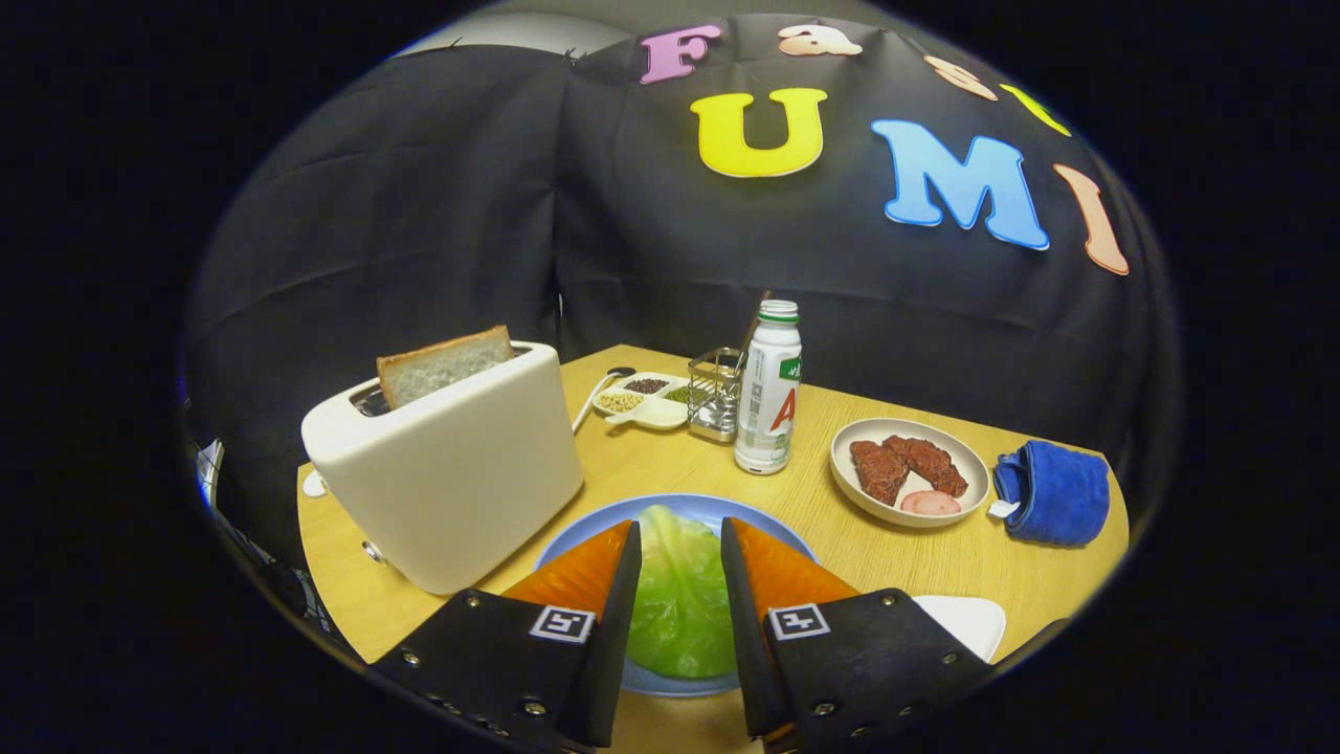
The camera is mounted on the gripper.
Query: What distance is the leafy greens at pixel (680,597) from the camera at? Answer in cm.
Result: approx. 16.9 centimetres
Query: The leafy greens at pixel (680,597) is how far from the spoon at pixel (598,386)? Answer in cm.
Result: approx. 41.2 centimetres
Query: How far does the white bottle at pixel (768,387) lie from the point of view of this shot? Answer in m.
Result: approx. 0.318 metres
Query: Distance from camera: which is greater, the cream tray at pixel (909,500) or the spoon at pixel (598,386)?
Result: the spoon
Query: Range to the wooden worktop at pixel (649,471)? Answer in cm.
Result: approx. 35.9 centimetres
